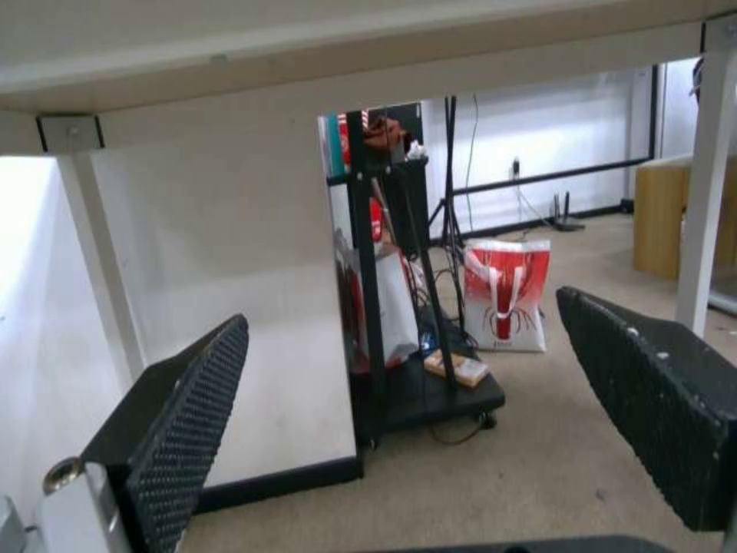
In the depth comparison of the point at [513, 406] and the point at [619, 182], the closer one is the point at [513, 406].
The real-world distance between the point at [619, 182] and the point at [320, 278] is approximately 3.15 metres.
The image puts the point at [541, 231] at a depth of 2.92 metres.
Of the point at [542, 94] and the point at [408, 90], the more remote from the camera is the point at [542, 94].
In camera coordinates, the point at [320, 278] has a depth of 0.86 metres.
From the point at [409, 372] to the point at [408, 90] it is 0.71 metres.
